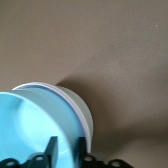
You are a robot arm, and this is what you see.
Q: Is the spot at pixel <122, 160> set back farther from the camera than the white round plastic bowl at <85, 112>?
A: no
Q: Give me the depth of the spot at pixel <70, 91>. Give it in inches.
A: In camera coordinates, the spot at pixel <70, 91> has a depth of 7.9 inches.
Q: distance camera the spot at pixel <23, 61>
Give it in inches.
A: In camera coordinates, the spot at pixel <23, 61> has a depth of 10.2 inches.
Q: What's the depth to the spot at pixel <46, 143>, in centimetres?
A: The spot at pixel <46, 143> is at a depth of 21.5 centimetres.
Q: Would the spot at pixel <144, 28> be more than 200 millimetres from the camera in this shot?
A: no
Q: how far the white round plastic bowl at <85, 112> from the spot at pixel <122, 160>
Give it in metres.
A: The actual distance between the white round plastic bowl at <85, 112> and the spot at pixel <122, 160> is close to 0.083 metres.
